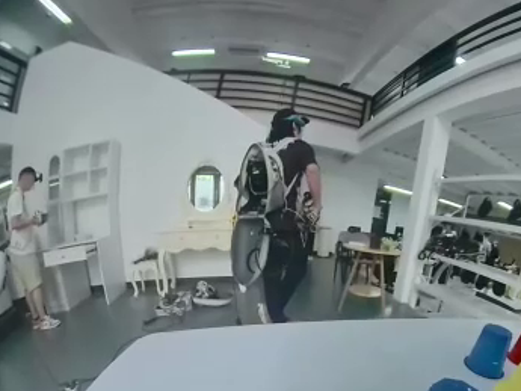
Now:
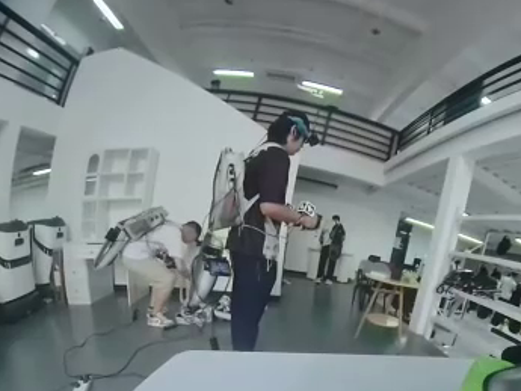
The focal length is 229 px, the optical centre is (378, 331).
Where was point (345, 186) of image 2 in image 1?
[318, 157]
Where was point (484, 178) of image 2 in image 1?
[461, 140]
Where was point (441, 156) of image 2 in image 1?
[416, 118]
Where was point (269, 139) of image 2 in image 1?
moved
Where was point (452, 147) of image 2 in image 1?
[427, 108]
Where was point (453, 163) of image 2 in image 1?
[429, 126]
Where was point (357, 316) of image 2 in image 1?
[339, 289]
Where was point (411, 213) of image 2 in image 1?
[388, 180]
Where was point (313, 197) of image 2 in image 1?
hidden
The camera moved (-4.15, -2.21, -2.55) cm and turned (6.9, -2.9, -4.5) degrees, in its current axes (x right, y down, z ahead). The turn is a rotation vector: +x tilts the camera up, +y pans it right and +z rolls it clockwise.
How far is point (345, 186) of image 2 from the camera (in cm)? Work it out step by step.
Match in image 1: (318, 157)
Lens distortion: too large to triangulate
Depth ≈ 506.3 cm
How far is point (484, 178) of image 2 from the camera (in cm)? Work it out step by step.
Match in image 1: (461, 140)
Lens distortion: too large to triangulate
Depth ≈ 302.9 cm
